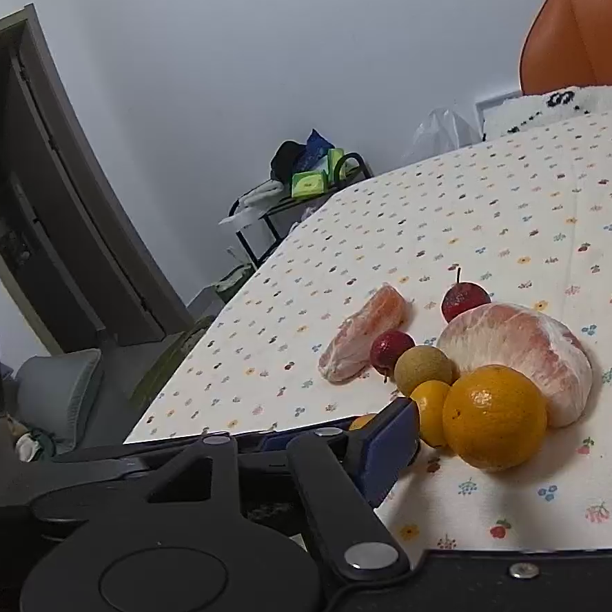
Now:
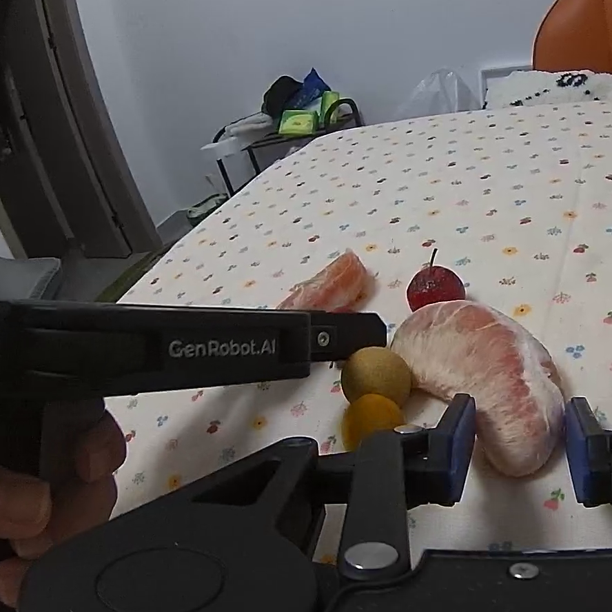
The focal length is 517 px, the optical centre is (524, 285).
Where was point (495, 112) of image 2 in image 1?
[493, 142]
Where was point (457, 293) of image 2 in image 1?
[484, 301]
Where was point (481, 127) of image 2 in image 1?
[483, 159]
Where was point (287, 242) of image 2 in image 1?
[328, 288]
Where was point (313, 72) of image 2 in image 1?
[314, 132]
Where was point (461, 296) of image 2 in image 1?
[487, 302]
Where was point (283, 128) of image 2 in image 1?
[295, 191]
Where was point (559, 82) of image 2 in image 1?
[549, 103]
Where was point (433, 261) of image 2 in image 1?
[459, 279]
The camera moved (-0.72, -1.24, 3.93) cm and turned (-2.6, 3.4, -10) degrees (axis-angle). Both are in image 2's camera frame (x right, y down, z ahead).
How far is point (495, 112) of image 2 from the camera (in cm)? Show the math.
Match in image 1: (493, 142)
Lens distortion: too large to triangulate
Depth by eye ≈ 48.3 cm
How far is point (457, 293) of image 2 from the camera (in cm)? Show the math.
Match in image 1: (484, 301)
Lens distortion: small
Corrected for the turn = (484, 301) rotated by (2.6, -3.4, 10) degrees = (453, 268)
Disparity in y = 268 - 293 = -25 px
Pixels from centre = 268 - 285 = -17 px
Depth = (focal length · move down - pixels from centre · move ahead) / disparity = (517 · (-1.24) - (-17) · 3.93) / (-25) = (-641.08 - (-66.81)) / (-25) = -574.27 / (-25) = 23.0 cm
